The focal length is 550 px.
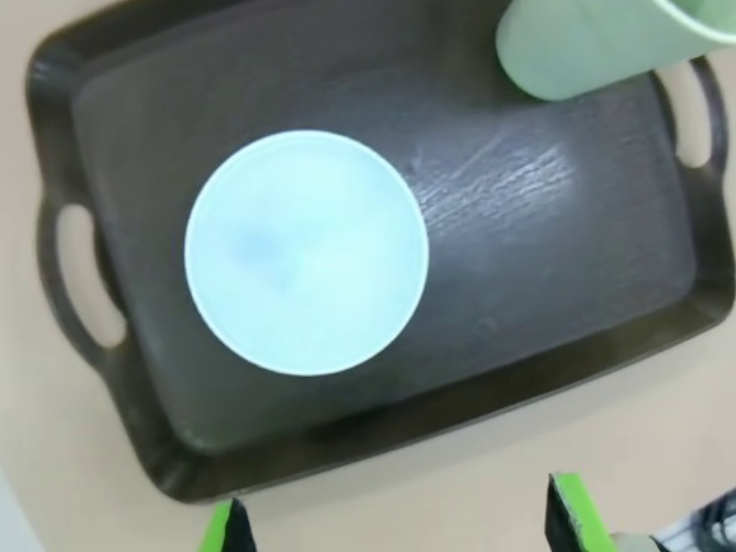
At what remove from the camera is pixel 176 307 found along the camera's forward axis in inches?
11.73

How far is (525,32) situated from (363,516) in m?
0.30

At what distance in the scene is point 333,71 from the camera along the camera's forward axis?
0.30 meters

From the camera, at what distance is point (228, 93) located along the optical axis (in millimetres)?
292

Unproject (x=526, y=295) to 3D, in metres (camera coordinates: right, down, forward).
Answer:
(0.101, 0.012, 0.340)

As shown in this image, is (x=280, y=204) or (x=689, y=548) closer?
(x=280, y=204)

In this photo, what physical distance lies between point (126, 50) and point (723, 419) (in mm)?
522

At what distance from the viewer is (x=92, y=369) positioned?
0.29 meters

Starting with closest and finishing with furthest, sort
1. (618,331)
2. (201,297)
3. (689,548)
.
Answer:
(201,297), (618,331), (689,548)

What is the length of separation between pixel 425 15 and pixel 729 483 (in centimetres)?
46.3

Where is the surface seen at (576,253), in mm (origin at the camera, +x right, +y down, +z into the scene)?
(138, -16, 345)

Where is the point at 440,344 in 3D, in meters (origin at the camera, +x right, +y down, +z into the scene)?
(0.044, 0.041, 0.330)

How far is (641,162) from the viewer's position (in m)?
0.35

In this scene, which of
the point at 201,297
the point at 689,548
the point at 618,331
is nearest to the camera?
the point at 201,297

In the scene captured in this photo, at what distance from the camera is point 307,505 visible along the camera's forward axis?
1.067 ft

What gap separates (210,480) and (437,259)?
187 mm

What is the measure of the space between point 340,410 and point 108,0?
0.28 m

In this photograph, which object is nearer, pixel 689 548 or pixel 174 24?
pixel 174 24

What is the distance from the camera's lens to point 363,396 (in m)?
0.32

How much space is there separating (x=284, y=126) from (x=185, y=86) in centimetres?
6.2

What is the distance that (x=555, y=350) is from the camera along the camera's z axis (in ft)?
1.12

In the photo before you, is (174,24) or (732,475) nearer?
(174,24)

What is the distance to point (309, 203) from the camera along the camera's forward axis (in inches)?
10.04
